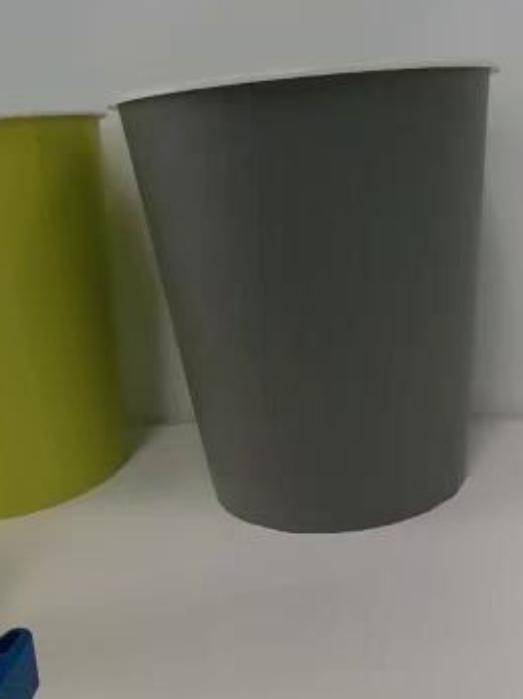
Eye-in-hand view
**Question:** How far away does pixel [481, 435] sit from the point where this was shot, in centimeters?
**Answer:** approximately 53.0 centimeters

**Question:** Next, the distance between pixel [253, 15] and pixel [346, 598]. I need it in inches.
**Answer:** approximately 14.5 inches

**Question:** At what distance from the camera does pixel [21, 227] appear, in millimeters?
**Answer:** approximately 455 millimeters

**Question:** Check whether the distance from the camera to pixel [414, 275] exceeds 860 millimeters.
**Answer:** nope

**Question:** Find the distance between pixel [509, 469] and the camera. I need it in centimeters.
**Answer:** approximately 47.4 centimeters

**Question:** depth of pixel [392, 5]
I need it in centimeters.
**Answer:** approximately 49.6 centimeters

